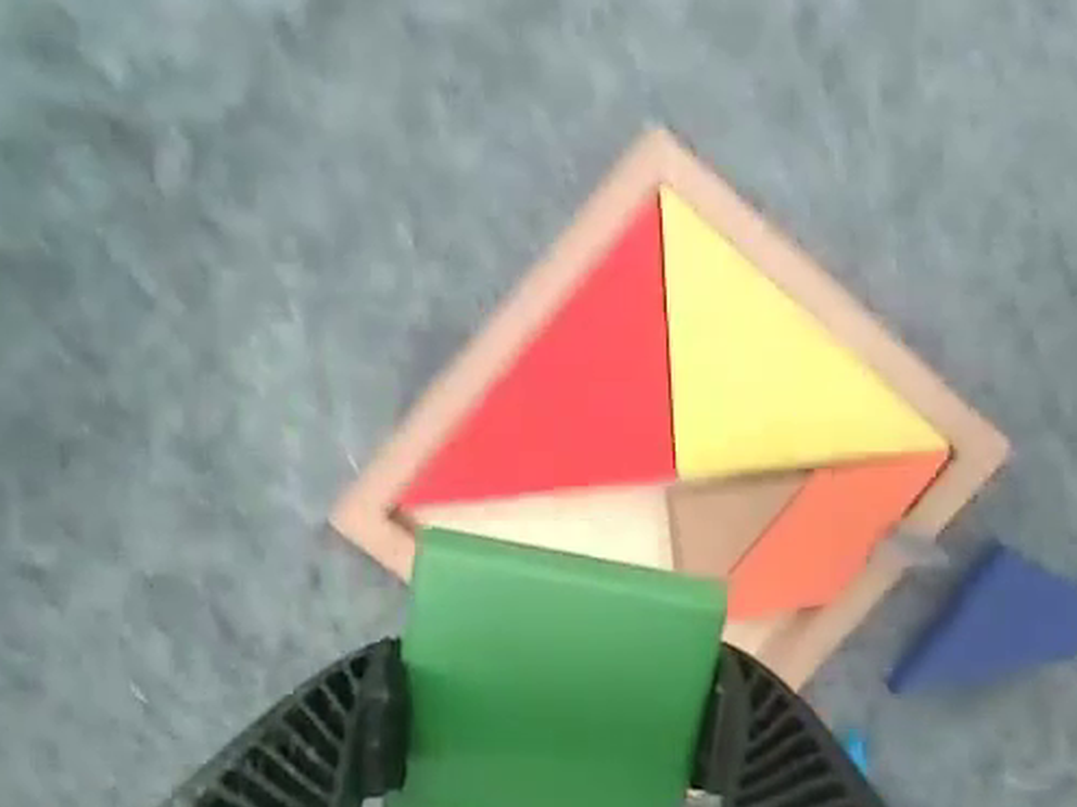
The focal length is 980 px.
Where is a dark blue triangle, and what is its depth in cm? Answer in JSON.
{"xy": [1006, 621], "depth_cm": 26.6}
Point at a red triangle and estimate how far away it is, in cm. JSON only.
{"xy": [563, 402], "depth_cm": 24.6}
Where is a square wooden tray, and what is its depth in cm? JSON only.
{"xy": [368, 515], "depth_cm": 24.9}
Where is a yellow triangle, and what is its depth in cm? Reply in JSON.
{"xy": [761, 356], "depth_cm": 24.7}
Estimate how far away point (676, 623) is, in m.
0.12
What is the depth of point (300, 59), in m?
0.23
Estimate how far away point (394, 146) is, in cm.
23.6
